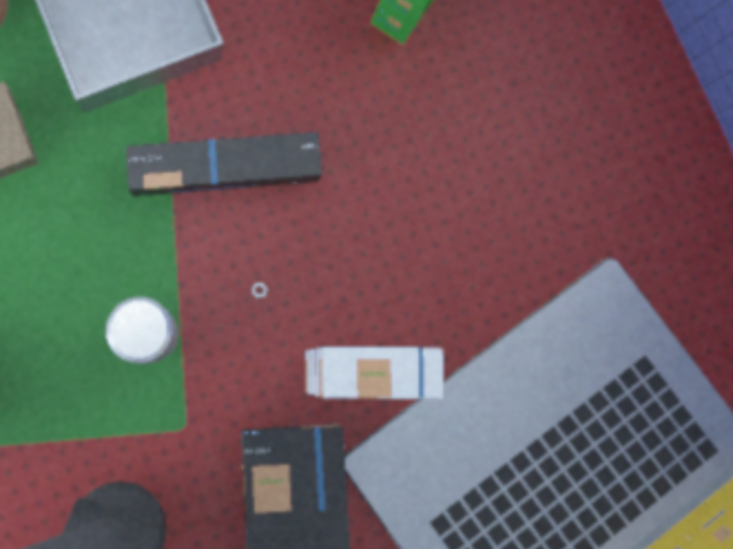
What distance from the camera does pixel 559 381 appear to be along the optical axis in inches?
37.91

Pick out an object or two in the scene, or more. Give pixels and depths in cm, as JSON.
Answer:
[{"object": "box", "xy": [297, 521], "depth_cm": 88.5}]

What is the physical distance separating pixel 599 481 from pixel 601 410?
0.213 feet

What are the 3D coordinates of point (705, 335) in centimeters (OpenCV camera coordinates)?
(32.9, 5.7, 100.2)

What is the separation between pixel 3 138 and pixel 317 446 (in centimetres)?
40.8

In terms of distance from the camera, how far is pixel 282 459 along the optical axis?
2.914ft

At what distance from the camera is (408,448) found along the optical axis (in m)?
0.935

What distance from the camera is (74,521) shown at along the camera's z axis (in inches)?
30.35

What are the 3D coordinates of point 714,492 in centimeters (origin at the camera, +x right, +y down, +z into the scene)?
(32.1, 20.1, 96.7)

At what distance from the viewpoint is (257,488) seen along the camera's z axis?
2.895 ft

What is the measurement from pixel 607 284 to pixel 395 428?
0.251m

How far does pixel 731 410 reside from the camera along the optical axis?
98.7 centimetres

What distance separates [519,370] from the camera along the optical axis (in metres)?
0.958

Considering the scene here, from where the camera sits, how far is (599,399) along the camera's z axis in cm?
96.6
